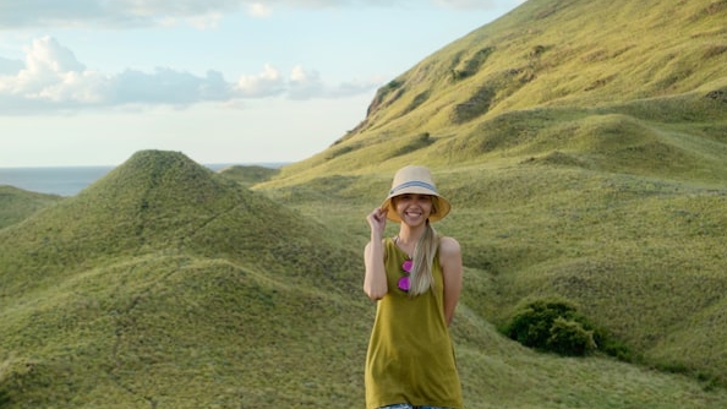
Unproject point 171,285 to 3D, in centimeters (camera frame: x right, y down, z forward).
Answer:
(-736, 316, 3019)

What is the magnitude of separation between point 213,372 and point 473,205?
3697cm

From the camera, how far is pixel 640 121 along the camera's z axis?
258 ft

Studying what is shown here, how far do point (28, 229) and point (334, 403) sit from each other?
78.6 feet

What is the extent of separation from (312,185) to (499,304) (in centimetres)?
3755

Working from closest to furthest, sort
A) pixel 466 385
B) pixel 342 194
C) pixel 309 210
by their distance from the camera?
pixel 466 385
pixel 309 210
pixel 342 194

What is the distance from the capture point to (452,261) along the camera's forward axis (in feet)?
22.1

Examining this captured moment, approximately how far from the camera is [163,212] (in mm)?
39469

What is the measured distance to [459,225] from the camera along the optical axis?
170 ft

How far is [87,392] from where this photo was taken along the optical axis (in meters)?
23.0

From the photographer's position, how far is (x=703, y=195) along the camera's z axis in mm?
51445

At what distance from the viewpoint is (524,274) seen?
42.1 meters

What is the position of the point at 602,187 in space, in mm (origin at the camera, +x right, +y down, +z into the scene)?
(17818, -1230, 56416)

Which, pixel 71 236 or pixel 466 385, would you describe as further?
pixel 71 236

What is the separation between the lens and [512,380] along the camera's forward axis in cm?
2776

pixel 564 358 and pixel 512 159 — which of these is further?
pixel 512 159

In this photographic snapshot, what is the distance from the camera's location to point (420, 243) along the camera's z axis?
668cm

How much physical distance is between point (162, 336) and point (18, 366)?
196 inches

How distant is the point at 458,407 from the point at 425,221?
1.66 metres

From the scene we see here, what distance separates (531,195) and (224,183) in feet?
83.5

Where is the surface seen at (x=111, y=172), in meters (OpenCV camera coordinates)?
(-14.99, -1.90, 47.40)

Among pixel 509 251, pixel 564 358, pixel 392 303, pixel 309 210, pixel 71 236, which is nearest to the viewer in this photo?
pixel 392 303
